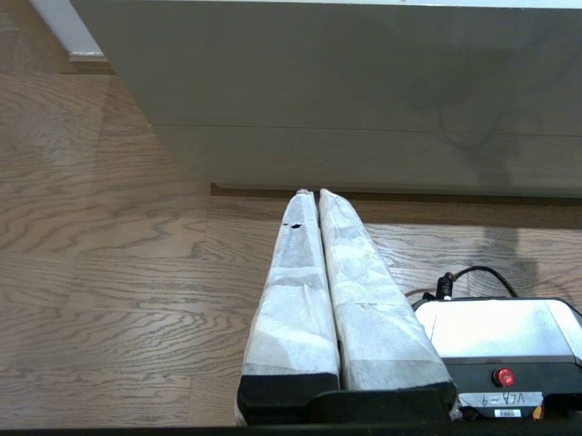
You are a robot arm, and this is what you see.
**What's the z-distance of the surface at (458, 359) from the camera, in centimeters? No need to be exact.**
The camera is 63 cm from the surface at (458, 359).

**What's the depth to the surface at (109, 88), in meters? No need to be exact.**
I'd say 1.08 m.

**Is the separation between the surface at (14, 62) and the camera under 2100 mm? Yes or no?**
yes

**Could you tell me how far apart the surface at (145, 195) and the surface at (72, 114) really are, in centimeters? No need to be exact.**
I get 33 cm.

